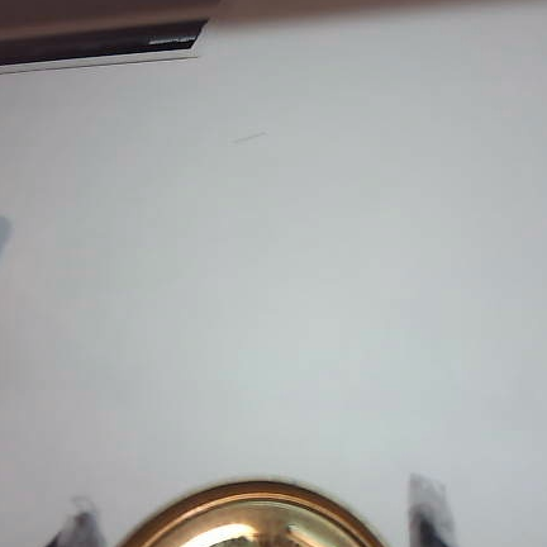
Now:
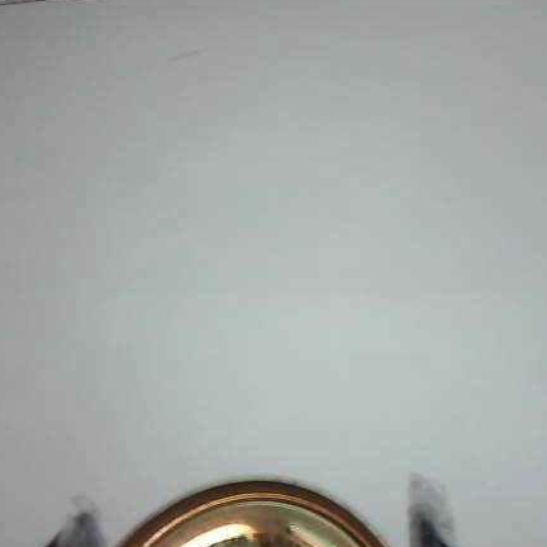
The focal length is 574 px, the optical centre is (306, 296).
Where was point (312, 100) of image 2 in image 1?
[373, 193]
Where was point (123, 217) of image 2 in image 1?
[199, 315]
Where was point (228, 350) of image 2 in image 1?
[298, 467]
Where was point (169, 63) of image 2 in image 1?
[236, 144]
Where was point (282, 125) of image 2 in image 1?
[345, 221]
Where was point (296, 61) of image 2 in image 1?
[358, 147]
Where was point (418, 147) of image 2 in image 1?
[476, 253]
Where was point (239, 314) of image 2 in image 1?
[308, 429]
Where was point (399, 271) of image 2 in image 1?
[457, 392]
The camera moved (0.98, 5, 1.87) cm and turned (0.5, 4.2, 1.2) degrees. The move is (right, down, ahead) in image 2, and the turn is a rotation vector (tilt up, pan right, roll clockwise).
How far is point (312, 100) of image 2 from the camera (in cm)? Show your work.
Match in image 1: (373, 193)
Lens distortion: small
With the camera's turn undone = (373, 193) rotated by (-0.5, -4.2, -1.2) degrees = (328, 198)
Parallax in y = 198 − 100 = 98 px
Pixels from centre = 198 − 296 = -98 px
Depth = (focal length × move down − pixels from centre × move ahead) ÷ parallax = (574 × 5 − (-98) × 1.87) ÷ 98 = (2870 − (-183.26)) ÷ 98 = 3053.26 ÷ 98 = 31.2 cm
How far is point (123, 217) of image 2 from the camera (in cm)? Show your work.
Match in image 1: (199, 315)
Lens distortion: small
With the camera's turn undone = (199, 315) rotated by (-0.5, -4.2, -1.2) degrees = (155, 323)
Parallax in y = 323 − 217 = 106 px
Pixels from centre = 323 − 296 = 27 px
Depth = (focal length × move down − pixels from centre × move ahead) ÷ parallax = (574 × 5 − 27 × 1.87) ÷ 106 = (2870 − 50.49) ÷ 106 = 2819.51 ÷ 106 = 26.6 cm
